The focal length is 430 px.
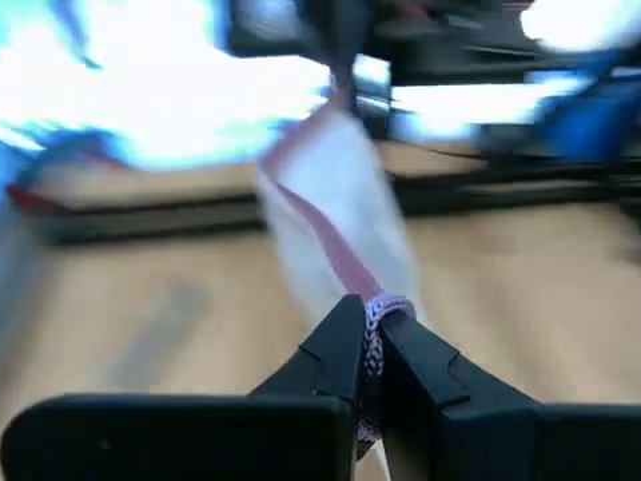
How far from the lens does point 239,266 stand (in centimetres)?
51.5

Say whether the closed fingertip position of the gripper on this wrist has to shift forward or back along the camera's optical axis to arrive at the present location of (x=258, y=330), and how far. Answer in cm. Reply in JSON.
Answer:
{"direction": "forward", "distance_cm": 34.3}

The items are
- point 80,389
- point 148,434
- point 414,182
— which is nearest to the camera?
point 148,434

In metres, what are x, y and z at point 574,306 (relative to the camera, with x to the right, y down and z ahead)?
(0.276, 0.072, 0.464)

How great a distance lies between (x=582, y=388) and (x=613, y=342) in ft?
0.233

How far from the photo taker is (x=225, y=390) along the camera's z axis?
40.6cm

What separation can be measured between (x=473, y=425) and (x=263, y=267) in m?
0.476

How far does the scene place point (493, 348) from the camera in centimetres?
43.1

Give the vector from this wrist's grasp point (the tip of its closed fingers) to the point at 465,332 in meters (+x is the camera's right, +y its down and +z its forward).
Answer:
(0.139, 0.075, 0.336)

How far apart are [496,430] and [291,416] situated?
0.068 ft

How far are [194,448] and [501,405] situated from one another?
41 mm

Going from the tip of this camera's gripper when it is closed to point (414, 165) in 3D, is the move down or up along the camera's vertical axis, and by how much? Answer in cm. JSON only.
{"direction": "up", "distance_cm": 12.9}

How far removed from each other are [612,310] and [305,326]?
1.089ft

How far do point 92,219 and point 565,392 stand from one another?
0.572 metres

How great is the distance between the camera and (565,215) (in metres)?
0.567

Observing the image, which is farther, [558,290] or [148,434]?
[558,290]

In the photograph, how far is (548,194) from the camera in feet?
1.900

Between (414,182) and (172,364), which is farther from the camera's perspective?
(414,182)

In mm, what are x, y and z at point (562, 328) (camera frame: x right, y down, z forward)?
(253, 91, 445)

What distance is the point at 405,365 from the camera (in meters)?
0.071

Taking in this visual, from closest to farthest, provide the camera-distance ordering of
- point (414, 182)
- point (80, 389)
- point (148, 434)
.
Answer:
point (148, 434) → point (80, 389) → point (414, 182)

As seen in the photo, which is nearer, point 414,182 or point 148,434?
point 148,434

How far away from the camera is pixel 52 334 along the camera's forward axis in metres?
0.454

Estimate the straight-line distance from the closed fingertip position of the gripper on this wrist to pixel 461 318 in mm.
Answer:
380

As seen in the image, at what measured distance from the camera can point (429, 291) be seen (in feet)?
1.585

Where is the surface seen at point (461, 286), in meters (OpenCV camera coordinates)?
(0.159, 0.052, 0.487)

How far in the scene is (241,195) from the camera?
585mm
